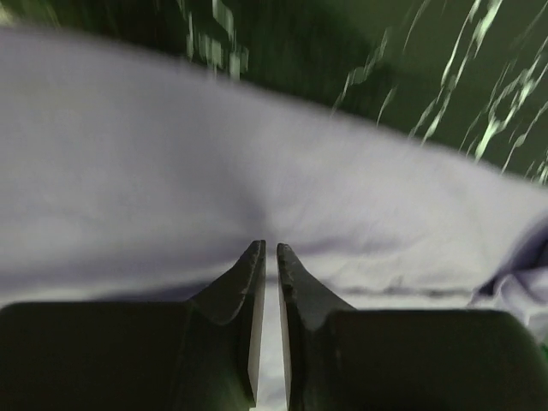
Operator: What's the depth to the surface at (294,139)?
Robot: It's 5.7in away.
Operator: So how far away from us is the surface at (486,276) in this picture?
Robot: Around 11.4in.
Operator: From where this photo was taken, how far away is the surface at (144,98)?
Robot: Approximately 4.4in.
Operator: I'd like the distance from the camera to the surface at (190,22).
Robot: I'd estimate 4.2in.
